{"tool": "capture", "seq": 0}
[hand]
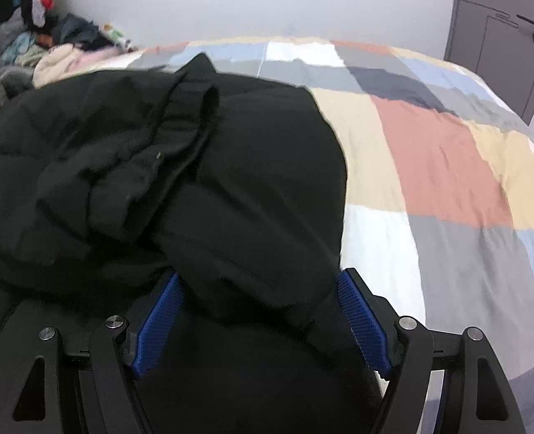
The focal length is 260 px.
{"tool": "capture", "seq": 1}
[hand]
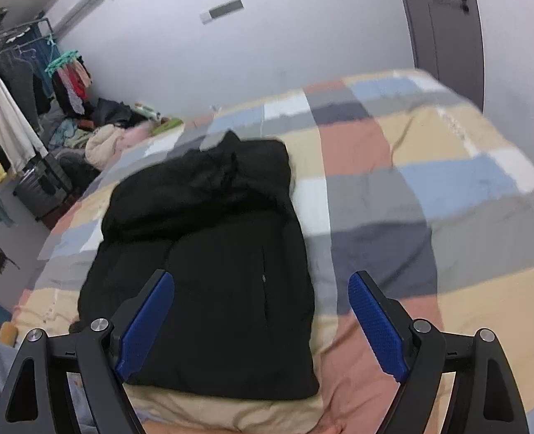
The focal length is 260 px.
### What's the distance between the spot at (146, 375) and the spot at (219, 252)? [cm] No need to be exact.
~25 cm

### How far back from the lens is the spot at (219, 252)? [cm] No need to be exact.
~45 cm

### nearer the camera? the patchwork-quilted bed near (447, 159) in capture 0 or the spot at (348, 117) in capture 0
the patchwork-quilted bed near (447, 159) in capture 0

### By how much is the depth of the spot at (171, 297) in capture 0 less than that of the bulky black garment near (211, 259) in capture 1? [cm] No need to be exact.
34 cm

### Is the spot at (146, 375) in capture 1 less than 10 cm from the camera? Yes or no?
no

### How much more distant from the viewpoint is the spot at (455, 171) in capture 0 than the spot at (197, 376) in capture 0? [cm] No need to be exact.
~13 cm

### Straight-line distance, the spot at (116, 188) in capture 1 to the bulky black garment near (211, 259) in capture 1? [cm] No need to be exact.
~39 cm

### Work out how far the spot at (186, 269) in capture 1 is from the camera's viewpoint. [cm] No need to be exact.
~43 cm

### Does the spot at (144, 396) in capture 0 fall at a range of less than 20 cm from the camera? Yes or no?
yes

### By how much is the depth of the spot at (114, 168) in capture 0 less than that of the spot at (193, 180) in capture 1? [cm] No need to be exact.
41 cm

